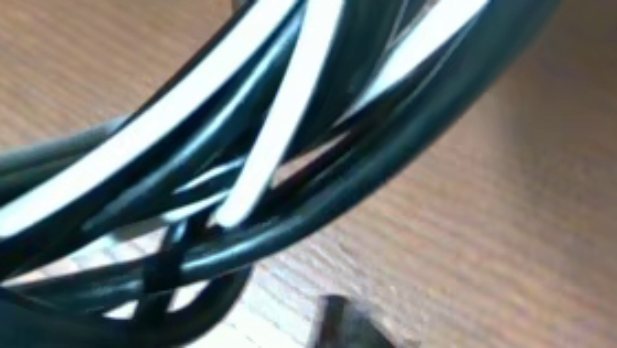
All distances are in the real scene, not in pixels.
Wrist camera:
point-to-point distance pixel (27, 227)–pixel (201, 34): 171 mm
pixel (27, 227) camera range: 95 mm
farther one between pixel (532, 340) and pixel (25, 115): pixel (25, 115)
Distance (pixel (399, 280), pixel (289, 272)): 35 mm
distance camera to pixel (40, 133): 262 mm
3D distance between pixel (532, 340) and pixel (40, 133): 181 mm
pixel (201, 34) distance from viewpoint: 255 mm
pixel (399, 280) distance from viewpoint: 236 mm
